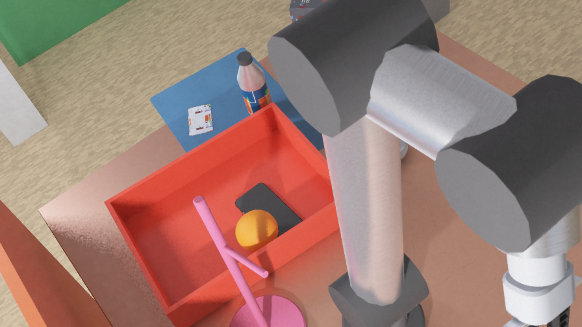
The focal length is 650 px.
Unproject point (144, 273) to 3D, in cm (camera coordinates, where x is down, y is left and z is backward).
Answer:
(19.7, 26.3, -116.3)

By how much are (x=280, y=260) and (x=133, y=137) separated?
1.71 metres

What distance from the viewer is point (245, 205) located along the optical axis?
4.246ft

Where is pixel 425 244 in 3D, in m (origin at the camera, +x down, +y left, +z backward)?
(0.148, -0.244, -1.181)

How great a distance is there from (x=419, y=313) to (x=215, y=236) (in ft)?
1.32

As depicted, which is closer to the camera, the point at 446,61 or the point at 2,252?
the point at 446,61

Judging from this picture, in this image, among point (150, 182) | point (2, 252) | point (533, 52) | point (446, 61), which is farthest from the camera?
point (533, 52)

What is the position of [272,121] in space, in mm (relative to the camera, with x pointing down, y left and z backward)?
(-91, 40, -1388)

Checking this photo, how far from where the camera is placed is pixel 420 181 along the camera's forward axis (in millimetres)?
1267

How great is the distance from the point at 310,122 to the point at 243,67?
0.74 meters

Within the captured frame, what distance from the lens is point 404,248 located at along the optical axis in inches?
46.64

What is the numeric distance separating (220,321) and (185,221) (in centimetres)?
23.7

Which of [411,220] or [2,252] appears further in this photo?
[411,220]

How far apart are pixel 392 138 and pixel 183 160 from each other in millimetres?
746

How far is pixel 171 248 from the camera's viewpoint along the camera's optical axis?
1.27 meters

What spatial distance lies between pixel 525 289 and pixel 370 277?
12.05 inches

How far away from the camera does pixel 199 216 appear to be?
1309 millimetres

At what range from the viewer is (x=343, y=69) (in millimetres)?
526

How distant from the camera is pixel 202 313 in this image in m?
1.16

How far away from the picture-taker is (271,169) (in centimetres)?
134.8

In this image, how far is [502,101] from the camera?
0.52 m

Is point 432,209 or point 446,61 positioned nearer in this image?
point 446,61

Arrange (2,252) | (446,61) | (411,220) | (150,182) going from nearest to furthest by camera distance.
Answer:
(446,61)
(2,252)
(411,220)
(150,182)
